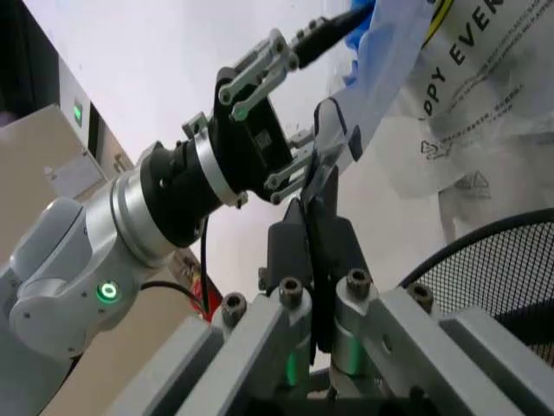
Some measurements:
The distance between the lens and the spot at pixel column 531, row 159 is 0.34 metres.
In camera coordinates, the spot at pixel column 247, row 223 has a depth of 0.72 metres.
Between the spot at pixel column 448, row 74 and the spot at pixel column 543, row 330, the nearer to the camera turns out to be the spot at pixel column 448, row 74.
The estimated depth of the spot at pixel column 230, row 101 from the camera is 0.21 metres.
